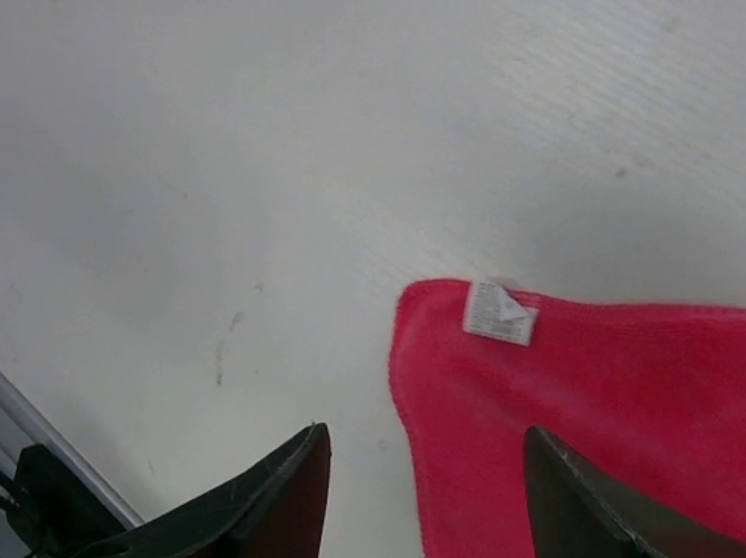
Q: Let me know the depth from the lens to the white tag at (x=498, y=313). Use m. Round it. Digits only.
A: 0.22
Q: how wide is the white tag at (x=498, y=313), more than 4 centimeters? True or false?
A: False
